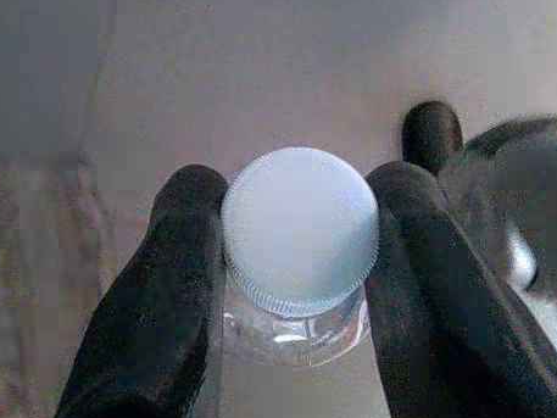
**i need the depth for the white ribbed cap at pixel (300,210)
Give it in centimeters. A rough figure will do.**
8 cm

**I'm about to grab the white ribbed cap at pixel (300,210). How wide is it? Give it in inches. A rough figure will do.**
1 in

